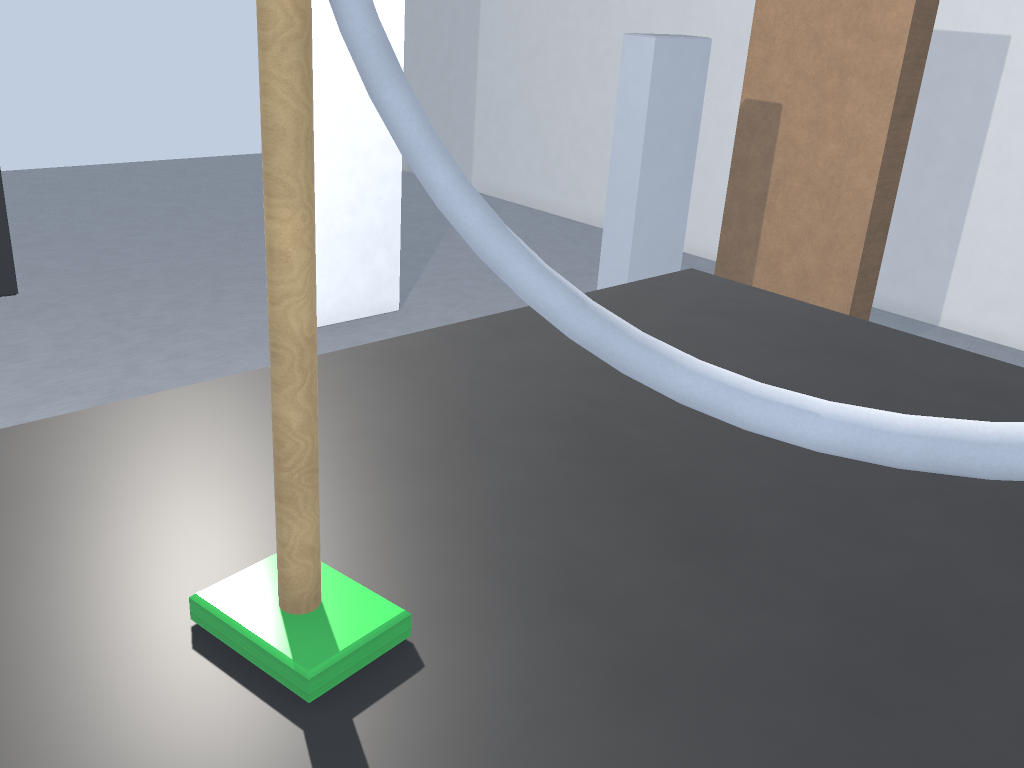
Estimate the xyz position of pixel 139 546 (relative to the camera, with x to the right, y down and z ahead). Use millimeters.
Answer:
(-178, 77, 450)

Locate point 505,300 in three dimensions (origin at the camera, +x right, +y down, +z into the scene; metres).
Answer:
(-0.021, -0.269, 3.045)

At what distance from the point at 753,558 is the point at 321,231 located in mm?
2272

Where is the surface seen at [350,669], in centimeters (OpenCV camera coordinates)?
(-6.4, 11.3, 37.2)

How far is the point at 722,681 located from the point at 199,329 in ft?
8.022

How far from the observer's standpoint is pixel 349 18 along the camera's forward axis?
0.922 ft

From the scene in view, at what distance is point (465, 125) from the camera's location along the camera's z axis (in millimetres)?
4582

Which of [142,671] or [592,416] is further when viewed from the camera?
[592,416]

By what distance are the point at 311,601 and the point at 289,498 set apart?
50 millimetres

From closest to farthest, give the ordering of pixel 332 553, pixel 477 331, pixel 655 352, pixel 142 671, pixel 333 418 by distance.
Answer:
pixel 655 352 → pixel 142 671 → pixel 332 553 → pixel 333 418 → pixel 477 331

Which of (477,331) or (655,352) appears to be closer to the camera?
(655,352)

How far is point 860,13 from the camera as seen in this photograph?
7.857ft

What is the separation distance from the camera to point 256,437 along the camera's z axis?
564 millimetres

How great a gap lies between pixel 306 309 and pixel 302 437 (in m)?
0.050

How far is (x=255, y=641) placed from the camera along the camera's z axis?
0.371 metres

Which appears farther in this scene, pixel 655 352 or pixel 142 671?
pixel 142 671

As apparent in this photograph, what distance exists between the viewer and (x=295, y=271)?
0.331 m

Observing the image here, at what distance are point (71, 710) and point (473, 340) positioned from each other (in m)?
0.442

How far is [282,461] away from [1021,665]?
0.326 metres

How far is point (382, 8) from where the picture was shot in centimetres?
250.0

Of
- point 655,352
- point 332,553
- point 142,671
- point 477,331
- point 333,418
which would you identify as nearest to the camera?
point 655,352

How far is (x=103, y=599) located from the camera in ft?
1.349

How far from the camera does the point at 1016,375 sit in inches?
29.45
